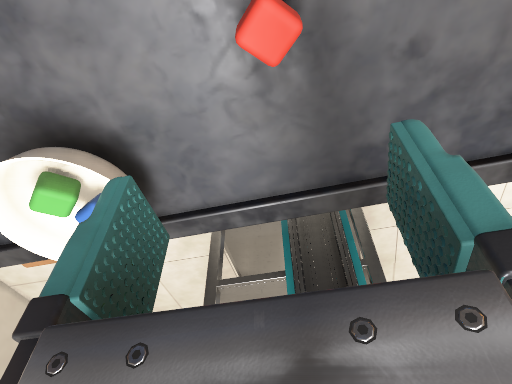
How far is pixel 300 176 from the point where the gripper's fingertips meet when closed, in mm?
292

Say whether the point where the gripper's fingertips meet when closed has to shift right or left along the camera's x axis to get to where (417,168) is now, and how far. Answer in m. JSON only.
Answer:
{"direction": "right", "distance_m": 0.043}

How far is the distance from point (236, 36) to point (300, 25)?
0.053 m

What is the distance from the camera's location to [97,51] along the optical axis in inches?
12.20

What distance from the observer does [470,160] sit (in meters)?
0.403

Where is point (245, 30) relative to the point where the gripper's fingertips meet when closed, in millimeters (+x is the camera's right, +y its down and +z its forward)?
(-12, -128, 135)

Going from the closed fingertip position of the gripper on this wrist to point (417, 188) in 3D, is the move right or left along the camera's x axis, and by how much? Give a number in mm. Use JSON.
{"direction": "right", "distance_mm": 43}

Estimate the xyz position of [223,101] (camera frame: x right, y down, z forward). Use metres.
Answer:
(-0.034, -0.095, 0.346)

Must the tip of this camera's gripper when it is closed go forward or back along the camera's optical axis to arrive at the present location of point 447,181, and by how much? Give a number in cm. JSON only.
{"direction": "back", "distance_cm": 4.5}

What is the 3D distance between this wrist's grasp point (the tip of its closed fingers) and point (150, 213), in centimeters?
4.8

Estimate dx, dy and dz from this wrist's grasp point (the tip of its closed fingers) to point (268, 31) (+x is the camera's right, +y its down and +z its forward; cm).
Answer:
(0.7, -12.8, 13.5)

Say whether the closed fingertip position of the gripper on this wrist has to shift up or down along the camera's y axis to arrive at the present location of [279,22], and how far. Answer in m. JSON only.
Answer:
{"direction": "up", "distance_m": 0.132}

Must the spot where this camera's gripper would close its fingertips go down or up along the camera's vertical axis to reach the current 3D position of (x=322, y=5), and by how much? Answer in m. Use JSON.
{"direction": "up", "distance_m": 0.159}

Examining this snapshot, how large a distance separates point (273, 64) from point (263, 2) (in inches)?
1.92

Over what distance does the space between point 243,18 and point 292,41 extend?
44mm

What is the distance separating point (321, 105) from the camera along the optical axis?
13.79 inches

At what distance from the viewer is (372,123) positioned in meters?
0.366

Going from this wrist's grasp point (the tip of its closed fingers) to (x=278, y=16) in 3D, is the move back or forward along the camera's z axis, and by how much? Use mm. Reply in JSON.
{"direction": "forward", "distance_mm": 128}

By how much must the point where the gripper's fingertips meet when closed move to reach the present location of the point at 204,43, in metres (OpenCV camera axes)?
(-0.051, -0.136, 0.175)

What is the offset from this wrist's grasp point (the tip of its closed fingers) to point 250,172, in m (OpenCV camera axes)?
(-0.010, -0.023, 0.281)
